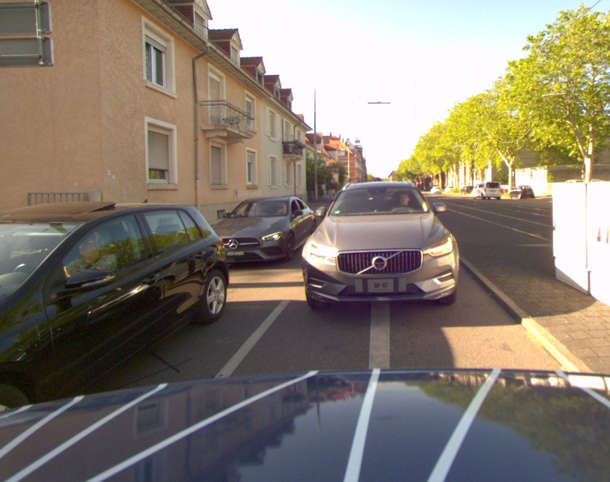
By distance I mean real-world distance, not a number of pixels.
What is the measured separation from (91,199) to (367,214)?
7.28 meters

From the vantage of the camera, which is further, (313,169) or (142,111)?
(313,169)

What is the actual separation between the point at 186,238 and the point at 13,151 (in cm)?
902

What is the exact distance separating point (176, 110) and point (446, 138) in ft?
210

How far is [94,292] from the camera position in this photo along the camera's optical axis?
3.40 m

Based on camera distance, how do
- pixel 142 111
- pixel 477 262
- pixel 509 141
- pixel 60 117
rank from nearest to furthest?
pixel 477 262
pixel 60 117
pixel 142 111
pixel 509 141

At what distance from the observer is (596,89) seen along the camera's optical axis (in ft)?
71.5

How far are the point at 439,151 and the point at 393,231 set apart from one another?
223 ft

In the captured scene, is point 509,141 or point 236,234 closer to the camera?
point 236,234

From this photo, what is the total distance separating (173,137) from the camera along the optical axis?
43.9 ft

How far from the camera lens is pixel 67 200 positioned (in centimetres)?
1068

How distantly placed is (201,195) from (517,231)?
1210 cm

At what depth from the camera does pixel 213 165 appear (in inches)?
665

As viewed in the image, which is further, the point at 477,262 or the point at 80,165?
the point at 80,165

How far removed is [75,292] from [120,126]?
898 centimetres

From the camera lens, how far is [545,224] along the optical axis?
11598mm

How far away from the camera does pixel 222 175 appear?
17.6 meters

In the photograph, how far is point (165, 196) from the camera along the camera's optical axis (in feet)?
43.1

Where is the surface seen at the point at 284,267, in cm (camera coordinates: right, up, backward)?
(-35, -56, -810)

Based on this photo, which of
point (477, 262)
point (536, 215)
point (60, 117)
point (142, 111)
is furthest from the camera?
point (536, 215)

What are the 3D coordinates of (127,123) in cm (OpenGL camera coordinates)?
(-496, 347, -1121)

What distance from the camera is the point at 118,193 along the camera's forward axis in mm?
11100

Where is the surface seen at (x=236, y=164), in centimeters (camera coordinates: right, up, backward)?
(-325, 388, -1858)
